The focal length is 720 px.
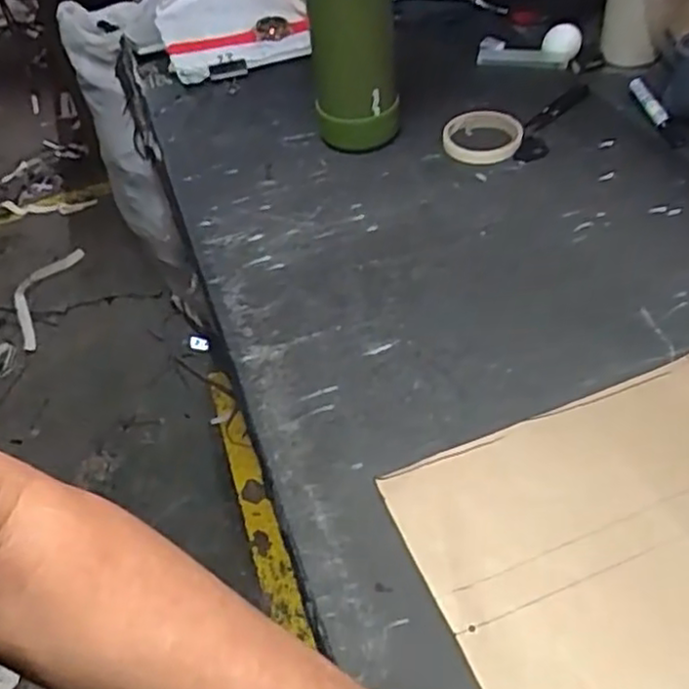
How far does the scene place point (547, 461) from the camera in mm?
521

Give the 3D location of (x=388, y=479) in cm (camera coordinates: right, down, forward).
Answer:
(3.2, 9.8, 51.9)

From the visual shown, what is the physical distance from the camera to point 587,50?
0.951 meters

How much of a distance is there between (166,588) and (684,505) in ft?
1.161

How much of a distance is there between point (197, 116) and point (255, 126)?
0.074 meters

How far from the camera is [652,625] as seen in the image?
0.433 meters

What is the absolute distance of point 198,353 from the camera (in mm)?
1859

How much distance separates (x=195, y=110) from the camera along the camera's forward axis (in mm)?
914

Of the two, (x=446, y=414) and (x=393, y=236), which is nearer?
(x=446, y=414)

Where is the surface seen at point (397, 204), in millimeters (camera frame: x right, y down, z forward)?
(55, -144, 735)

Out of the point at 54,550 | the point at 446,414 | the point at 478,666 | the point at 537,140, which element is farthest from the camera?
the point at 537,140

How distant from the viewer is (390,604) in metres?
0.458

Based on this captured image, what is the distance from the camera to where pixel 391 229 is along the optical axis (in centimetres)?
71.5

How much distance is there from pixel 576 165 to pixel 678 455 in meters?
0.376

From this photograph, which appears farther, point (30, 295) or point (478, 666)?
point (30, 295)

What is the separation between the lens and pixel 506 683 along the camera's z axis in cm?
41.8

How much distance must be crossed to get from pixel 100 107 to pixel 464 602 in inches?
45.98

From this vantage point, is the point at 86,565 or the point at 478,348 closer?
the point at 86,565

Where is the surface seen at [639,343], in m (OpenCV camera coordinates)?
(0.244, -0.001, 0.590)

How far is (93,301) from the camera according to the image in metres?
2.037

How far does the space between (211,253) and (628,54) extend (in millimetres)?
620

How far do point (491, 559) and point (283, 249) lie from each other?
1.219 ft

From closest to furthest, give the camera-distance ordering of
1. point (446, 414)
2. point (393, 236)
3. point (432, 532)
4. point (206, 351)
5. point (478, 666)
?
point (478, 666)
point (432, 532)
point (446, 414)
point (393, 236)
point (206, 351)
